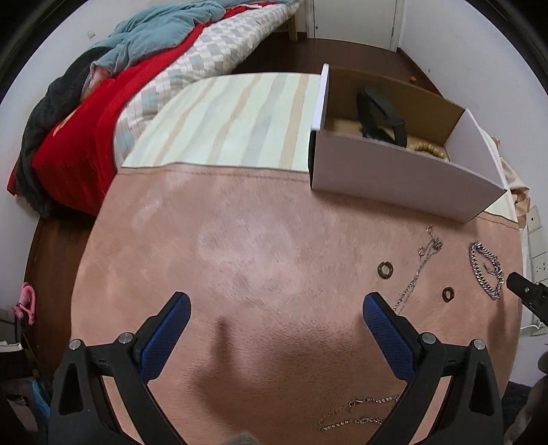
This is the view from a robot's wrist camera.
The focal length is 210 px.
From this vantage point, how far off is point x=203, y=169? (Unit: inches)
8.0 in
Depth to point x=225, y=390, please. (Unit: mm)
124 mm
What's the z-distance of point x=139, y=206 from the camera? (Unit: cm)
19.6 cm
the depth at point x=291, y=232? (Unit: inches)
6.7 in
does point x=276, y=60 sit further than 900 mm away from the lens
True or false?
true
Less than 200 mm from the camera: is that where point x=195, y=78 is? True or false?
false
